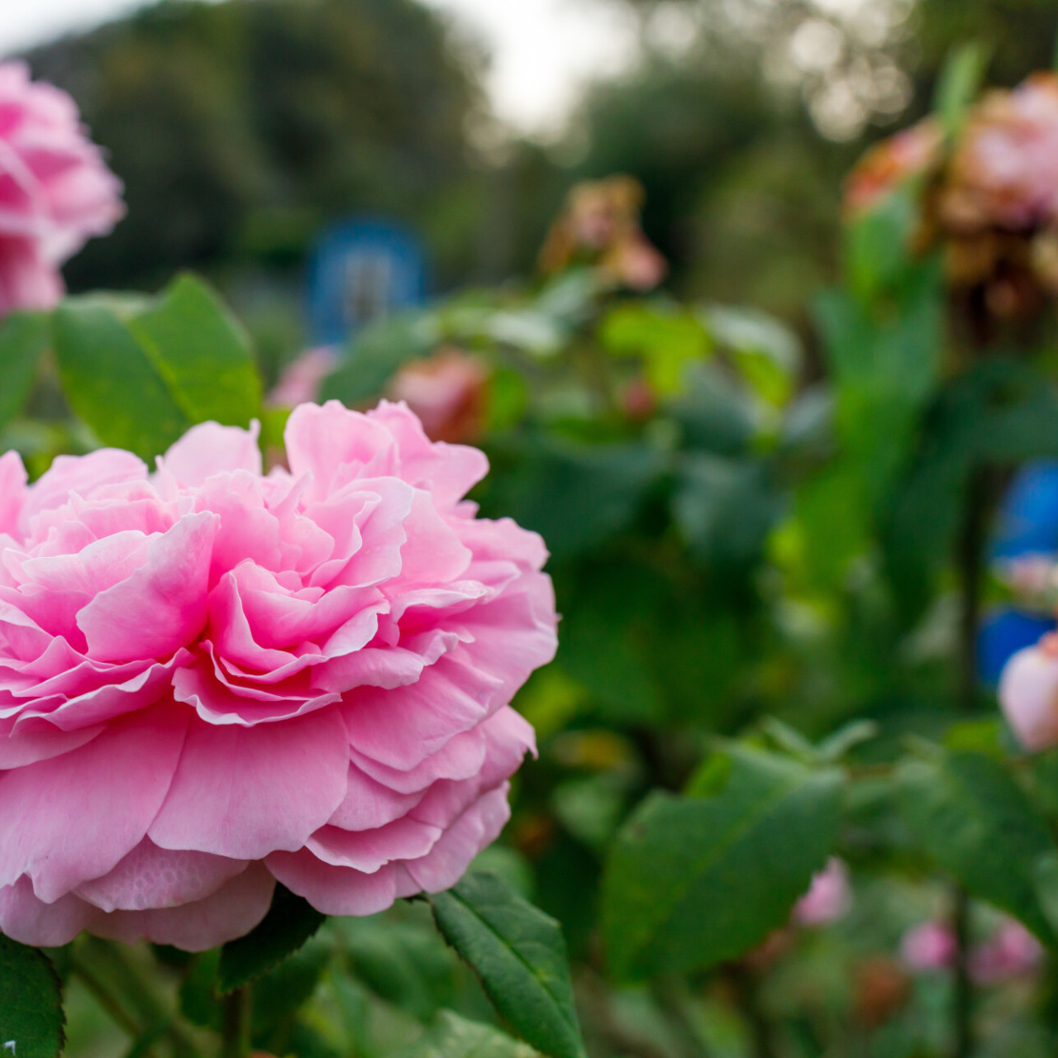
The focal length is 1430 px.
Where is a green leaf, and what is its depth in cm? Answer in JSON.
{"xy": [717, 861], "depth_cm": 27.3}
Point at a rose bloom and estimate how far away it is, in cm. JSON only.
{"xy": [211, 681], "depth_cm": 19.6}
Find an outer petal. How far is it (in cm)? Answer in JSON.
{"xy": [81, 804], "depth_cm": 19.0}
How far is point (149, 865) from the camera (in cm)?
18.9
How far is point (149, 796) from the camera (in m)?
0.191
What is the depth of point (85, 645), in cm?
19.8
